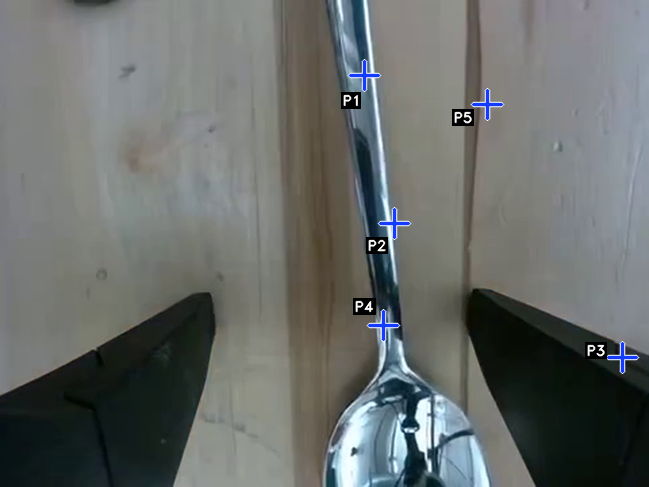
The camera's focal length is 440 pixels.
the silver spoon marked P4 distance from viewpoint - 10 centimetres
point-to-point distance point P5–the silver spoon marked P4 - 6 centimetres
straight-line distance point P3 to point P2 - 5 centimetres
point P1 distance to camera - 10 centimetres
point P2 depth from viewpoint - 10 centimetres
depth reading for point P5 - 10 centimetres
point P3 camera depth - 7 centimetres
